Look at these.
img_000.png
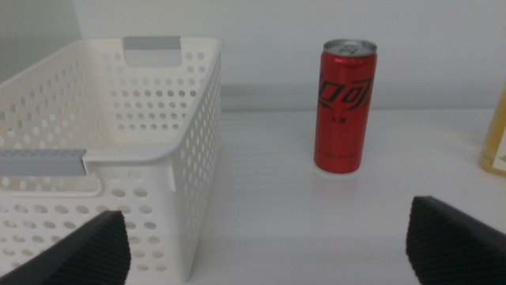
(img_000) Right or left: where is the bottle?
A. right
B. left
A.
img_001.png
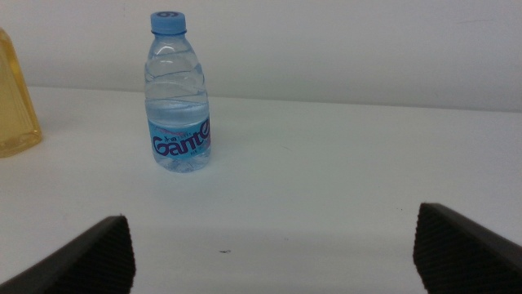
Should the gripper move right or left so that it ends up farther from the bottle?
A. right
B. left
A.
